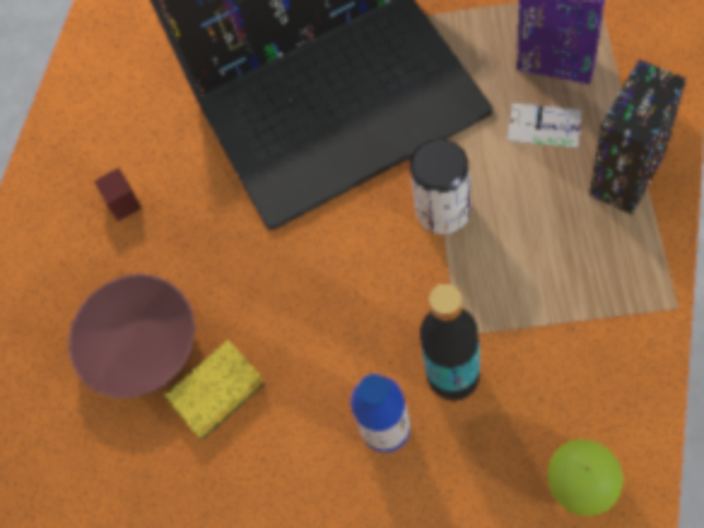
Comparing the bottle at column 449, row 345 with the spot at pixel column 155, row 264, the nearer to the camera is the bottle at column 449, row 345.
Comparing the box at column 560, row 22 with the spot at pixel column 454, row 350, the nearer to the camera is the spot at pixel column 454, row 350.
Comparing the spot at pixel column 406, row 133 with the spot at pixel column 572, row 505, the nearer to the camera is the spot at pixel column 572, row 505.
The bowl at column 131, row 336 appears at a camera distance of 132cm.
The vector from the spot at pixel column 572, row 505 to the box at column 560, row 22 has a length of 54cm.
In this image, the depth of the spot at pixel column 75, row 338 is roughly 129cm.
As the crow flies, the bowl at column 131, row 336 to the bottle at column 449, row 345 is 41cm.
